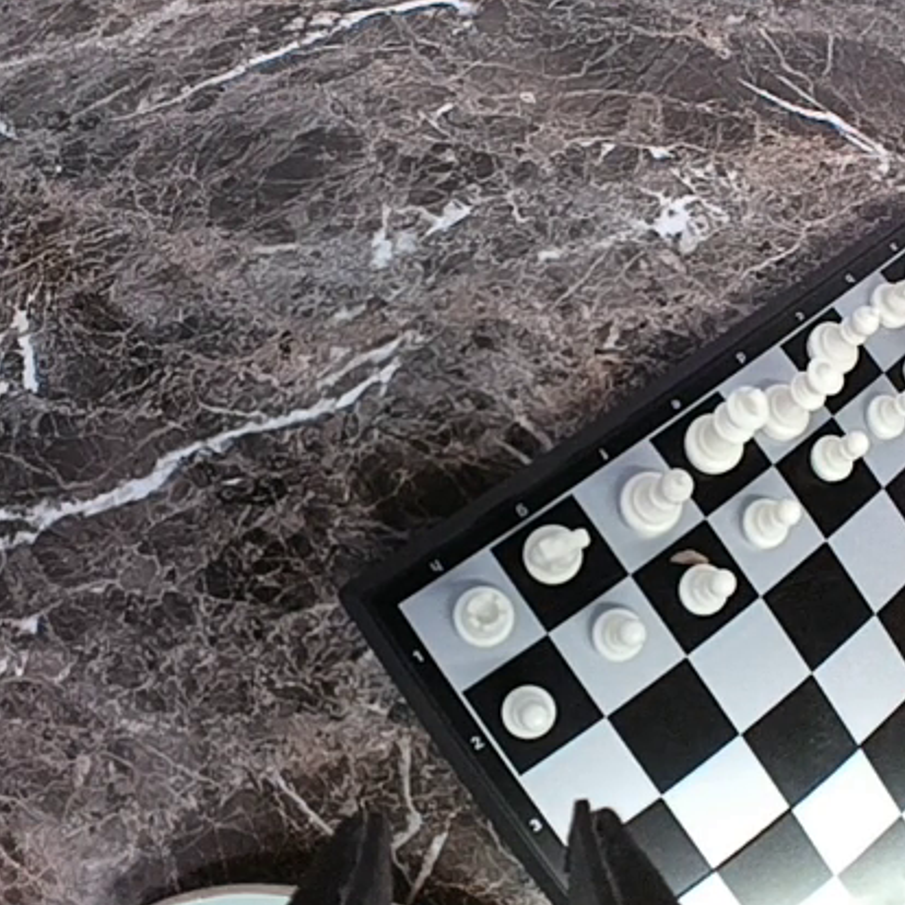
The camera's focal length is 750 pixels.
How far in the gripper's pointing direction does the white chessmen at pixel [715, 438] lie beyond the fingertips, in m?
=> 0.151 meters
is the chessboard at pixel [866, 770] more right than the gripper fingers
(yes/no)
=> Yes
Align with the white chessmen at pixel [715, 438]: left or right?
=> Right
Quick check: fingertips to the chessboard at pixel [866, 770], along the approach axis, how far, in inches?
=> 3.4 inches
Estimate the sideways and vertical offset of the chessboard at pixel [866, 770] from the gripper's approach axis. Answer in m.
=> Right: 0.132 meters / down: 0.097 meters
